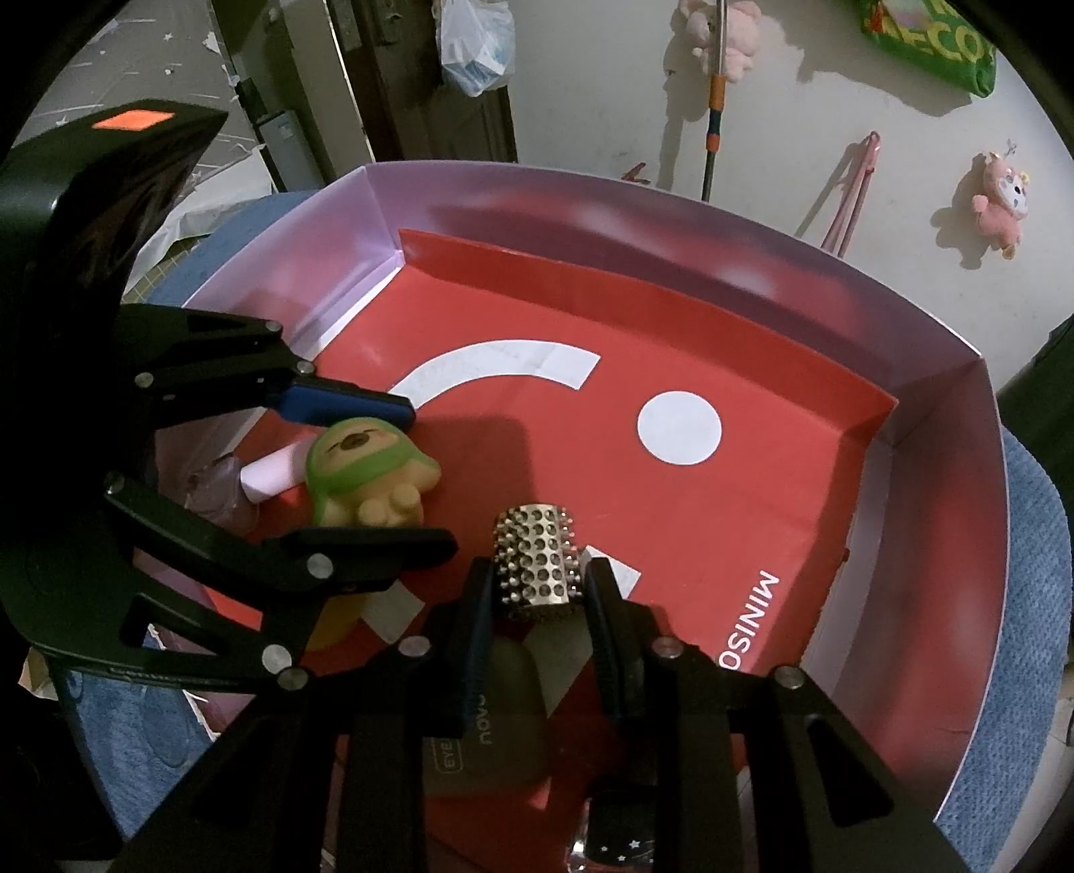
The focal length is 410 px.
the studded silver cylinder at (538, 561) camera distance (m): 0.111
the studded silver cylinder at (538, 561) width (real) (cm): 2.5
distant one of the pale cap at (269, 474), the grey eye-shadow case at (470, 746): pale cap
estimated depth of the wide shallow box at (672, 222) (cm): 12.7
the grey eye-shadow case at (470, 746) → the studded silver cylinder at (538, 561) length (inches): 2.2
